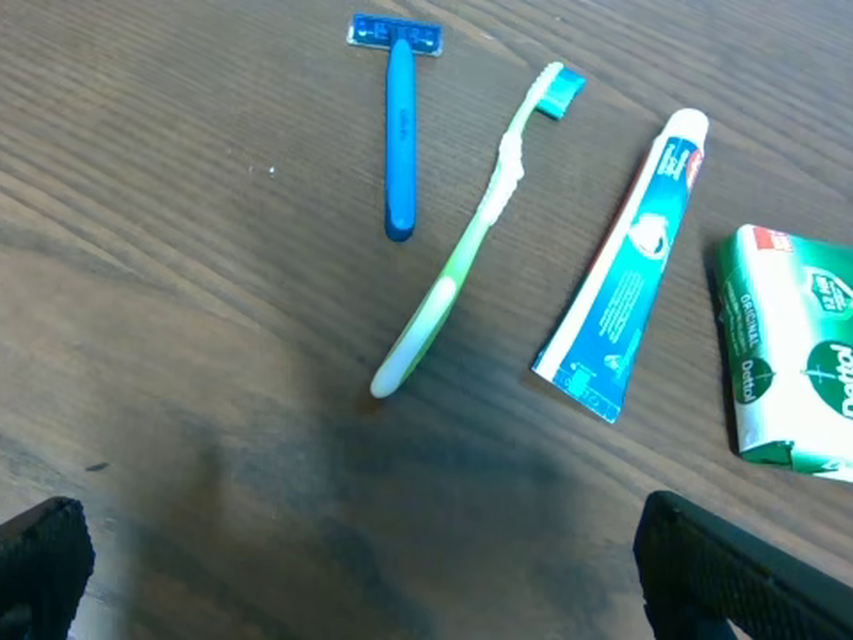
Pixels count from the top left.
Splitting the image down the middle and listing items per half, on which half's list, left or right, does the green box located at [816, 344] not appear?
left
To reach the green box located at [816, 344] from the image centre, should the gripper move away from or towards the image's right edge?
towards
